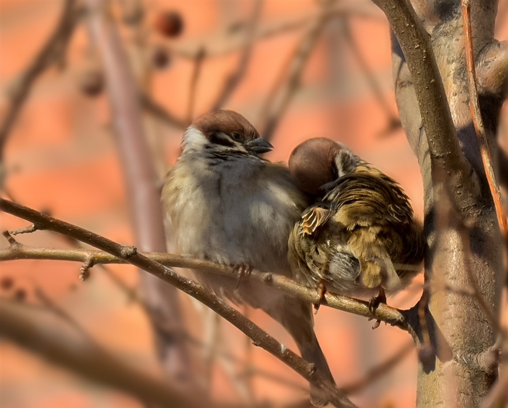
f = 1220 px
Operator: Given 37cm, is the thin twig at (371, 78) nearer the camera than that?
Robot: No
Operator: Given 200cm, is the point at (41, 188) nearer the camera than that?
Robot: Yes
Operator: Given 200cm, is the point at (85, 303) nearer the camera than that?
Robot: Yes
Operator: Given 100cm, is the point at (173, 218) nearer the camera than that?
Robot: Yes
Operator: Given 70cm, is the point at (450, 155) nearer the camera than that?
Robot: Yes
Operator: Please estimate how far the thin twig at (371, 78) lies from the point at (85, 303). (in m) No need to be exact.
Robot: 0.23
